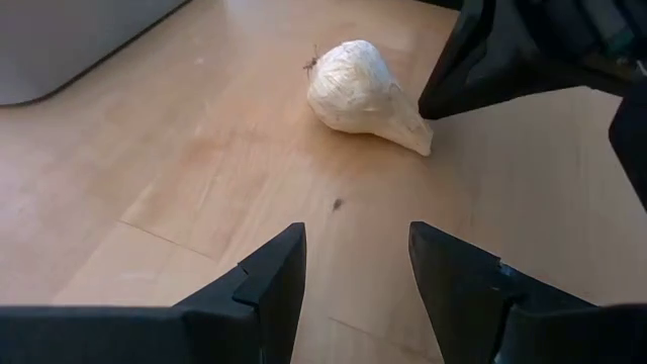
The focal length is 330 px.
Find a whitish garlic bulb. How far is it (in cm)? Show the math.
Pixel: (360, 104)
Opposite edges: (339, 129), (400, 88)
Apparent span = √((400 - 339)² + (129 - 88)²) = 73 px
Real span ≈ 3.4 cm
Depth = focal length × real span / apparent span = 330 × 3.4 / 73 = 15.4 cm
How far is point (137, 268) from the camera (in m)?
0.125
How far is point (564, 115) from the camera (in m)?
0.191
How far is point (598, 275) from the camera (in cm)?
13.5
